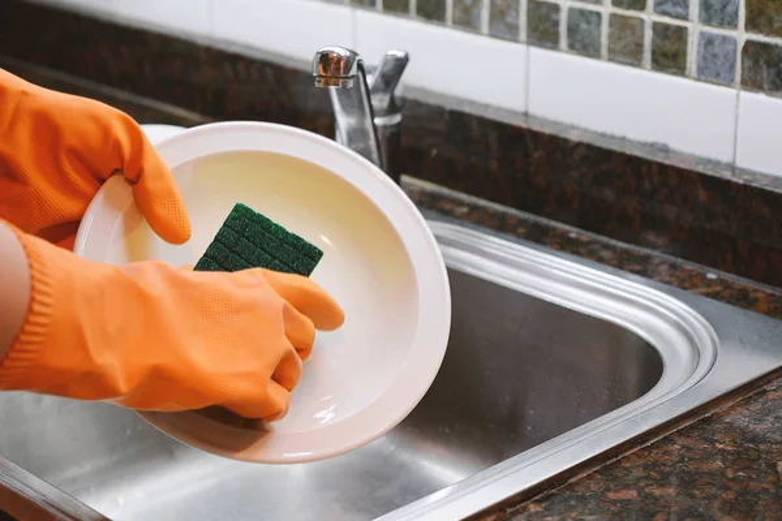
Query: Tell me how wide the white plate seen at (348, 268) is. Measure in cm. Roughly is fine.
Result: Best guess: 25 cm.
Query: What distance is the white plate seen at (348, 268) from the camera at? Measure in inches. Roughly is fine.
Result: Approximately 51 in.
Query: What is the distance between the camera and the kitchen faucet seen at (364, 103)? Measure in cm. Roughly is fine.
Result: The kitchen faucet seen at (364, 103) sits about 147 cm away.
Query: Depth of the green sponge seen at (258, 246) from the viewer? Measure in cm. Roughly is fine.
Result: It's roughly 119 cm from the lens.
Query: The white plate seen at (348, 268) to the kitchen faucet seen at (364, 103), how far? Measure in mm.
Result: The distance is about 209 mm.
